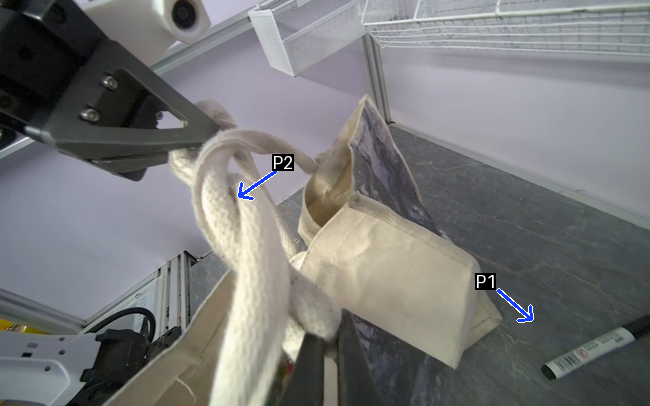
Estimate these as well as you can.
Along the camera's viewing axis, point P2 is 86 mm out.
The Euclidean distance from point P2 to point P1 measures 405 mm.
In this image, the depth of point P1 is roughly 303 mm.
